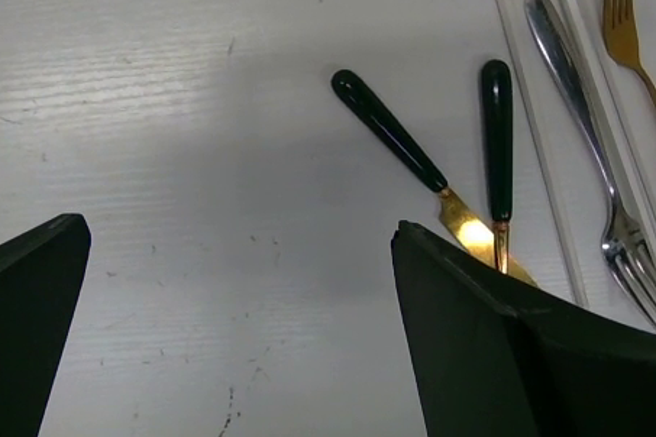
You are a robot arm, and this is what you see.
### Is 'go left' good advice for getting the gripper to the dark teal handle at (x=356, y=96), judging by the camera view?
no

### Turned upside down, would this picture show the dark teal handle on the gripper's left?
yes

